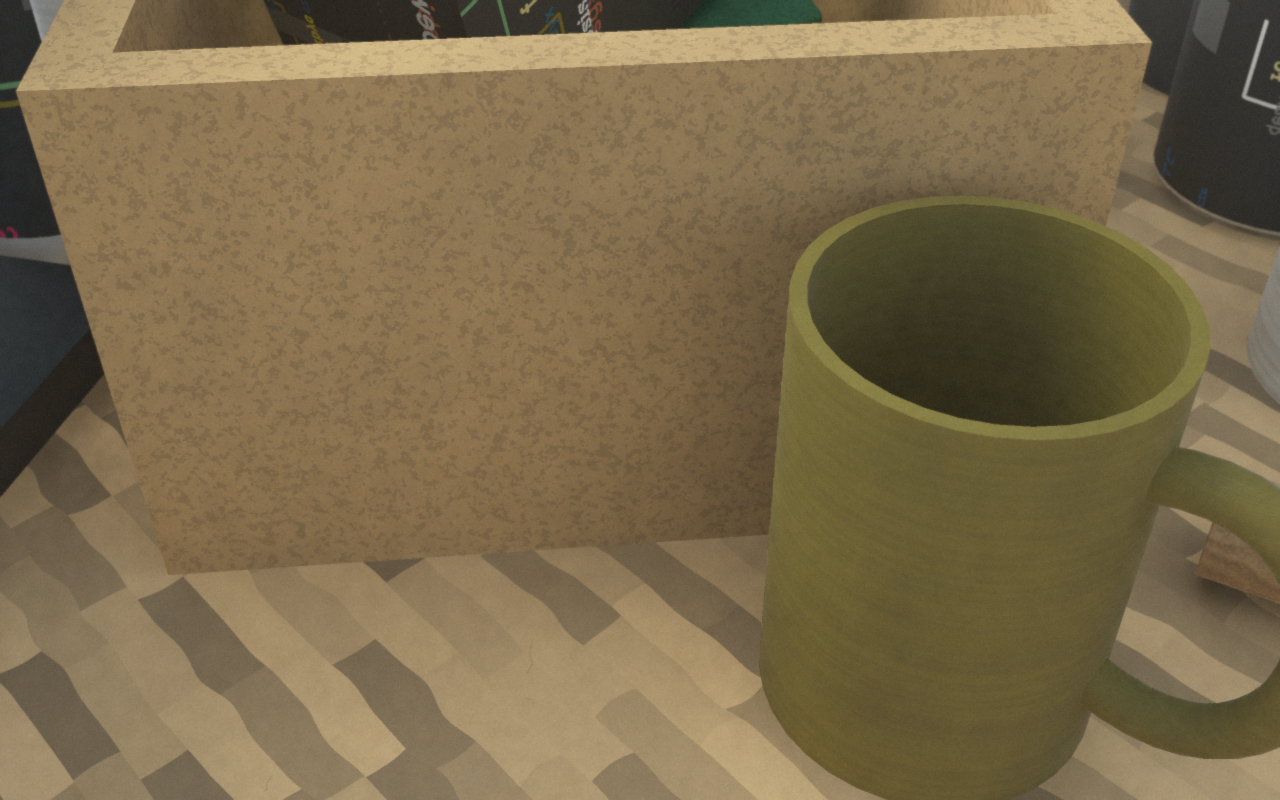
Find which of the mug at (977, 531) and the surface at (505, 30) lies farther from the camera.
the surface at (505, 30)
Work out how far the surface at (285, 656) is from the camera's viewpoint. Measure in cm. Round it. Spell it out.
thirty centimetres
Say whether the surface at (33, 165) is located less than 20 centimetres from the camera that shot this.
no
